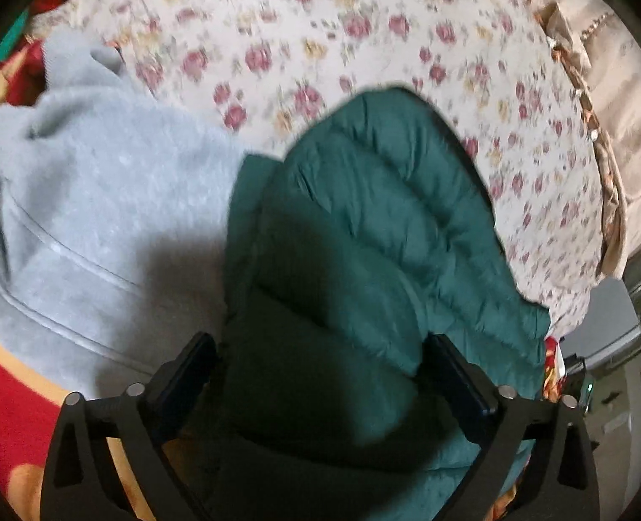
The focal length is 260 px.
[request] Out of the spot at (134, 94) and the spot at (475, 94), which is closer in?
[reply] The spot at (134, 94)
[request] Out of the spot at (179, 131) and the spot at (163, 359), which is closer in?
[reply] The spot at (163, 359)
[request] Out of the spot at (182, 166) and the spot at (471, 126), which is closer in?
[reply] The spot at (182, 166)
